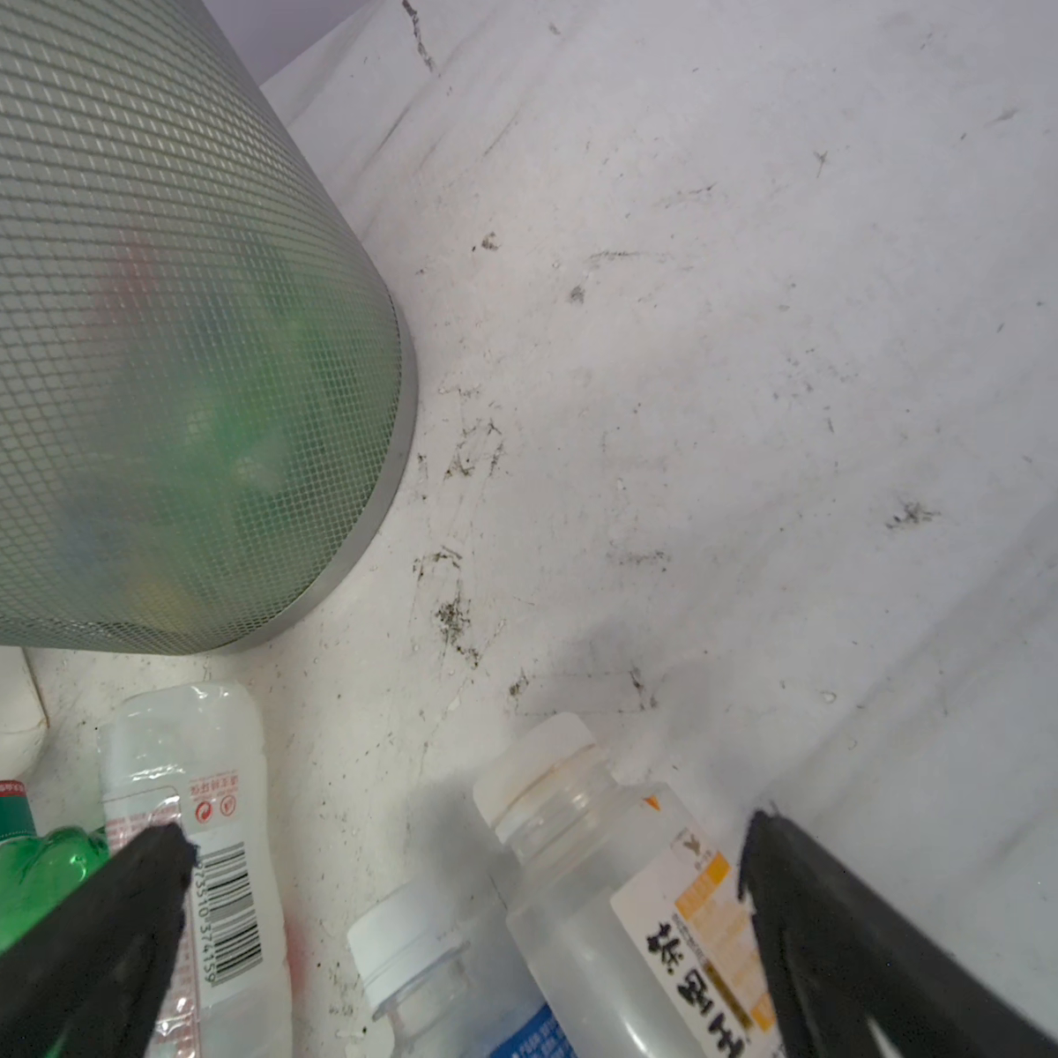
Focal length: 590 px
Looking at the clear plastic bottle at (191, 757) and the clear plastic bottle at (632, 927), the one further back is the clear plastic bottle at (191, 757).
